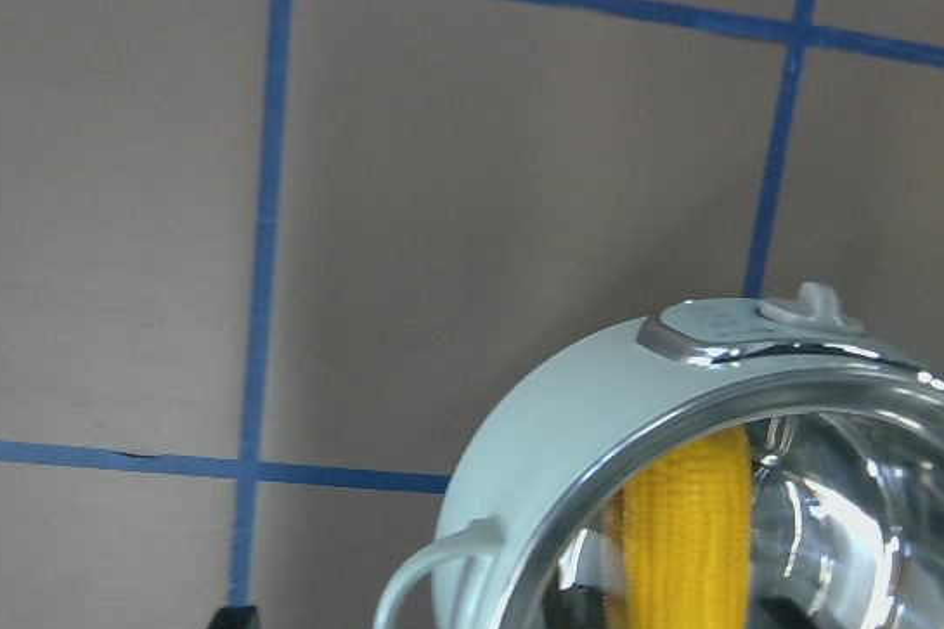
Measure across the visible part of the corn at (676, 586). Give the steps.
True size ~ 5.0 cm
Opposite edges: (626, 586), (749, 586)
Size in pixels = 749 - 626 = 123 px
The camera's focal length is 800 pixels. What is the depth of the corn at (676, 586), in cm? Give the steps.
Depth = focal length * true size / size in pixels = 800 * 5.0 / 123 = 32.5 cm
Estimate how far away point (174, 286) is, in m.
0.37
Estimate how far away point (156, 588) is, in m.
0.39
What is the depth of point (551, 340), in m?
0.39
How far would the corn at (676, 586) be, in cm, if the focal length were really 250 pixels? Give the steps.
Depth = focal length * true size / size in pixels = 250 * 5.0 / 123 = 10.2 cm
